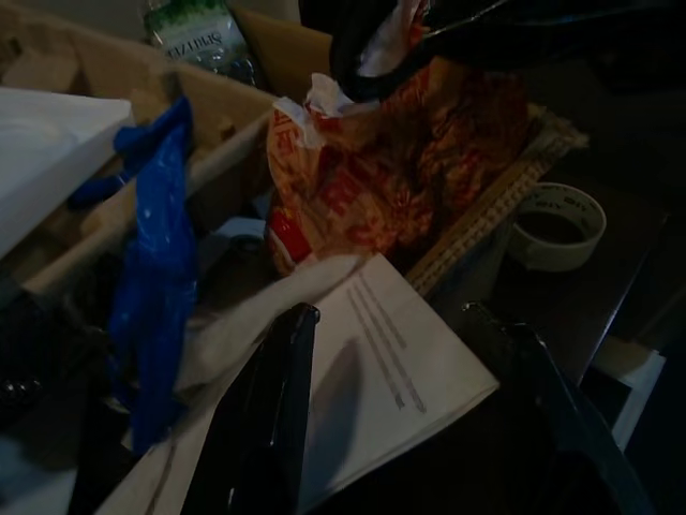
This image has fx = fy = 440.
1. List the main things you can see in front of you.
Cardboard box, crumpled orange wrapper, blue rubbery item, printed white paper, tape roll
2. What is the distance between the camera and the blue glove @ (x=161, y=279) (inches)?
5.9 inches.
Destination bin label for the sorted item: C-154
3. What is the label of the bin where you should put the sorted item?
C-154
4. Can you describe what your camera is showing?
A dim, cluttered scene shows a cardboard box with a crumpled orange wrapper, a blue rubbery item, a printed white paper and a roll of tape, with dark gripper parts in front.
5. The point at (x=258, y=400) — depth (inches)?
2.9 inches.
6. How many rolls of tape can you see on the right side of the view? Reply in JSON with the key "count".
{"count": 1}
